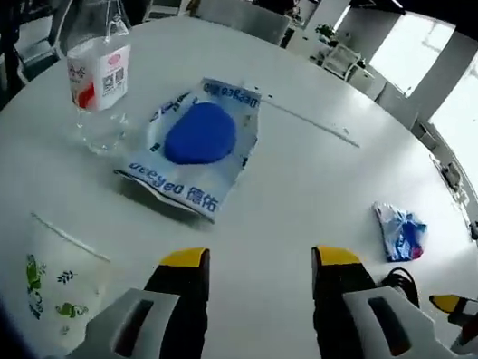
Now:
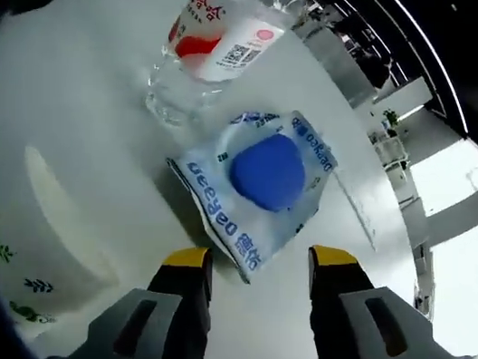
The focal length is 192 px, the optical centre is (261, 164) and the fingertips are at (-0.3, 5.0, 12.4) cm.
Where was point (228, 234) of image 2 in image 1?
[177, 193]
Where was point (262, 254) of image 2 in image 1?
[217, 196]
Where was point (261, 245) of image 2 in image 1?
[212, 189]
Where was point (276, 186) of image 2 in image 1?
[209, 142]
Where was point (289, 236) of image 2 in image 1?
[237, 172]
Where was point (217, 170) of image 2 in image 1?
[155, 158]
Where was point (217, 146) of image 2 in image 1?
[147, 142]
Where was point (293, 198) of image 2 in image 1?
[230, 142]
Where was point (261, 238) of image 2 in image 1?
[210, 185]
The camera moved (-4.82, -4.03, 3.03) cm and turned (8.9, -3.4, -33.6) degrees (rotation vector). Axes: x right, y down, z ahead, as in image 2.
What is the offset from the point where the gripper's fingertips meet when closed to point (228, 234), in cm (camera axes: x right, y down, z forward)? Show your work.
Same point in image 1: (177, 193)
Lens distortion: too large to triangulate
Depth by eye ≈ 12.2 cm
Right of the camera ≈ -2.2 cm
Down from the camera ≈ 4.7 cm
Offset = (right, down, depth) − fingertips = (-2.2, 4.7, 12.2) − (-0.3, 5.0, 12.4) = (-1.9, -0.3, -0.2) cm
Would the fingertips close on that exact spot? yes
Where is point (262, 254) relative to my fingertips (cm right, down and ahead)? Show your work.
Same point in image 1: (217, 196)
Lens distortion: too large to triangulate
Depth by eye ≈ 13.8 cm
Right of the camera ≈ 0.1 cm
Down from the camera ≈ 7.0 cm
Offset = (right, down, depth) − fingertips = (0.1, 7.0, 13.8) − (-0.3, 5.0, 12.4) = (0.4, 2.0, 1.4) cm
Would the fingertips close on that exact spot? no
